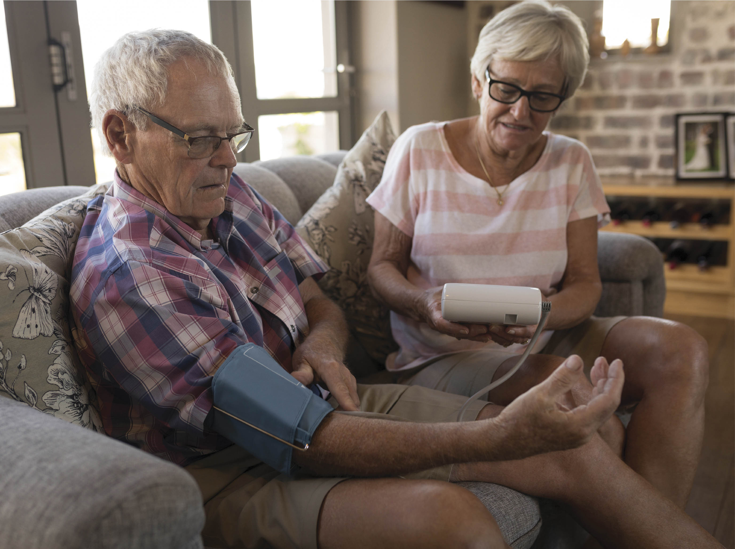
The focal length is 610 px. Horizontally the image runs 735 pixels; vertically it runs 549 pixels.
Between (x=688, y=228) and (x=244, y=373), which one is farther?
(x=688, y=228)

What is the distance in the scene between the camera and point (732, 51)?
334cm

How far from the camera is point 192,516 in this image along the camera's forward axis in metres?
0.61

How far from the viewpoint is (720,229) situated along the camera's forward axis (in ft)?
10.5

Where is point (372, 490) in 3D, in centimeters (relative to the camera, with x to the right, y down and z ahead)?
(1, 30, 84)

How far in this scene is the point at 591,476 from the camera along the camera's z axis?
0.99 meters

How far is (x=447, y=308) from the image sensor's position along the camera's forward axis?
3.58 ft

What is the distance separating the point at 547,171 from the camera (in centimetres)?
151

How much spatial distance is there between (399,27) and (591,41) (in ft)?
3.95

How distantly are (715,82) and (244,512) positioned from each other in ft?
11.8

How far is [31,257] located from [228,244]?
33cm

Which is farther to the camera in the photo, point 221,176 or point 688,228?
point 688,228

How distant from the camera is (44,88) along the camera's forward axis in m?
2.05

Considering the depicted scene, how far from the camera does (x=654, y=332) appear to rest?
1.30m

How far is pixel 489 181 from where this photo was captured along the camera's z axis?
1.50 meters

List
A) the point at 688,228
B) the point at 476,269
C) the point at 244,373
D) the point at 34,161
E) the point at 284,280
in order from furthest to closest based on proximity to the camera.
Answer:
1. the point at 688,228
2. the point at 34,161
3. the point at 476,269
4. the point at 284,280
5. the point at 244,373

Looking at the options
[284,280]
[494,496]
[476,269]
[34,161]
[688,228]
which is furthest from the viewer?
[688,228]

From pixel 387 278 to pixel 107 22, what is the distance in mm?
1605

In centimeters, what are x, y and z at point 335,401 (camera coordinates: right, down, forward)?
(-6, 24, 114)

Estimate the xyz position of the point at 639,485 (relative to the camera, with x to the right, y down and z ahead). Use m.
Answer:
(0.44, 0.34, 0.99)

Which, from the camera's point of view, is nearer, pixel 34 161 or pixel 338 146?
pixel 34 161

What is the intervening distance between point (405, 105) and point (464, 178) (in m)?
1.99

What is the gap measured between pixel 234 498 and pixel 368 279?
69 cm
